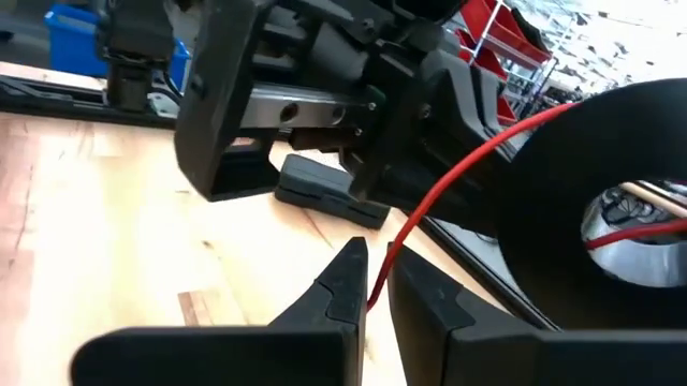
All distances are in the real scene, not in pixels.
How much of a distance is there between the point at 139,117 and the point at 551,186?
1.788 ft

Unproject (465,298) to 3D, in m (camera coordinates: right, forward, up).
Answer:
(0.024, 0.069, -0.021)

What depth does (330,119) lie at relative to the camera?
0.110 meters

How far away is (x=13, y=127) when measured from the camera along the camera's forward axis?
39.8 centimetres

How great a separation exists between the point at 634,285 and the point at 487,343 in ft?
0.208

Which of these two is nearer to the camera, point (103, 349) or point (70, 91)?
point (103, 349)

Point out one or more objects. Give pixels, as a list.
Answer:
- reddish-orange cord [439, 191]
- reel [601, 214]

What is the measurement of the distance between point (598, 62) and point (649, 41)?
499mm

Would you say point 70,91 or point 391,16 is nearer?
point 391,16

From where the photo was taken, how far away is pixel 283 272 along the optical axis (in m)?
0.349

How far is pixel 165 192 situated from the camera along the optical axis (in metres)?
0.393

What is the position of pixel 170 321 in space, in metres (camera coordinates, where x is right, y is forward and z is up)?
(-0.132, 0.260, -0.095)

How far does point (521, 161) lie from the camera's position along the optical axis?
9.5cm

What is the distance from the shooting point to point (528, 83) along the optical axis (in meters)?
3.389

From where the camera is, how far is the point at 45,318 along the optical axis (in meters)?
0.231

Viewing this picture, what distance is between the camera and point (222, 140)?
84 mm

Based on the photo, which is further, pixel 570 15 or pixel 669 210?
pixel 570 15

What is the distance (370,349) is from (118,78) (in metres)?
0.468
